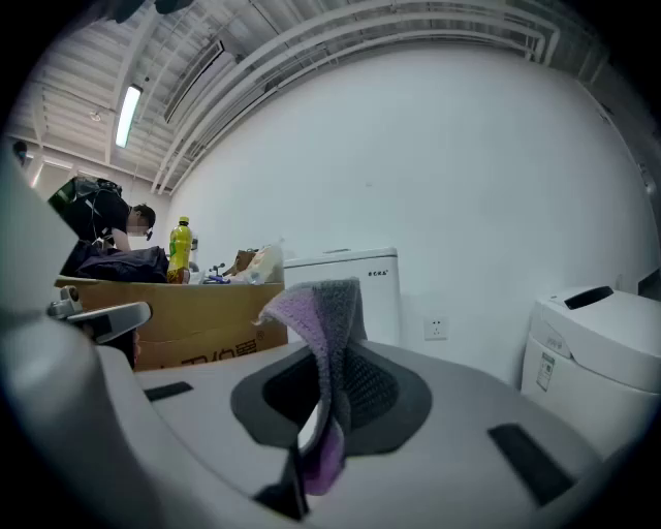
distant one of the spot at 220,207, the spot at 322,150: The spot at 220,207
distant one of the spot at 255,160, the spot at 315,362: The spot at 255,160
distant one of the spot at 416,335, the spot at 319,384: The spot at 416,335
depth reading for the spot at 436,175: 0.520 m
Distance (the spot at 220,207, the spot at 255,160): 0.506 m
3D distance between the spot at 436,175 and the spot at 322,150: 0.607 m
